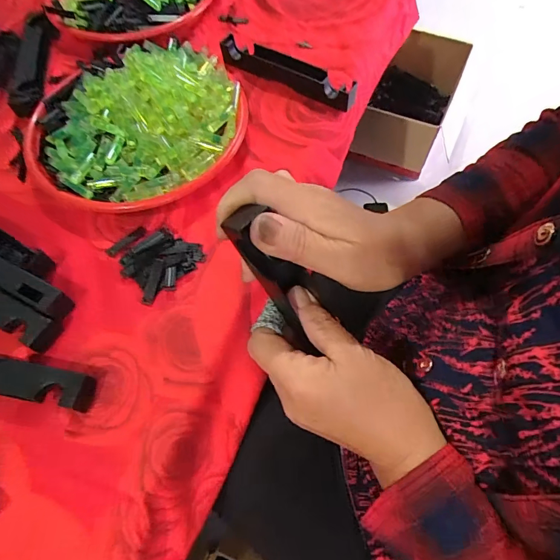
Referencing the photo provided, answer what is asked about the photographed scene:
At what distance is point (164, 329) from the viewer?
14.85 inches

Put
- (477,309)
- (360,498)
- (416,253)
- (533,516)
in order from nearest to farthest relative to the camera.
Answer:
(533,516), (416,253), (477,309), (360,498)

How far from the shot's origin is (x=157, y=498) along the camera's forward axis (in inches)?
13.09

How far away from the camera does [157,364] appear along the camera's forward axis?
364 millimetres

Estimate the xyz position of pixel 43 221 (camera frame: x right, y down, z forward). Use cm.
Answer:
(-26.1, -6.4, 43.6)

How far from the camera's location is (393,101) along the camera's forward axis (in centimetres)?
116.5

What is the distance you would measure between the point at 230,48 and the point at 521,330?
1.612 feet

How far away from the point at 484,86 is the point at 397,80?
24.0cm

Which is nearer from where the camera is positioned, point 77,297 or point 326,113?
point 77,297

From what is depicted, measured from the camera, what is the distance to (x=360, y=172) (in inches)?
40.61

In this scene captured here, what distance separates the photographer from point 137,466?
322 millimetres

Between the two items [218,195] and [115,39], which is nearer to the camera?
[218,195]

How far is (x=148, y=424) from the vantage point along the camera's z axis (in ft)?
1.106

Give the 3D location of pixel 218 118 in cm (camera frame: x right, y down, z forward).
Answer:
(-7.0, -18.2, 44.8)

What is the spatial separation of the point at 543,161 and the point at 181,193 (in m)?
0.326

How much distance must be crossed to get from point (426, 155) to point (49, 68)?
0.860m

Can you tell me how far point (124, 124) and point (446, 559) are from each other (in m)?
0.477

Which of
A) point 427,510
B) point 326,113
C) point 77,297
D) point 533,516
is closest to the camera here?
point 533,516

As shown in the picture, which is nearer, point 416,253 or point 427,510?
point 427,510

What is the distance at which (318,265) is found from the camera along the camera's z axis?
0.768 ft

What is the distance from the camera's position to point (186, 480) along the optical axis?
349 mm

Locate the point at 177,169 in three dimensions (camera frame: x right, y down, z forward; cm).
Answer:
(-11.2, -12.1, 43.4)

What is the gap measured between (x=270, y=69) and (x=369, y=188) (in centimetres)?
62.0
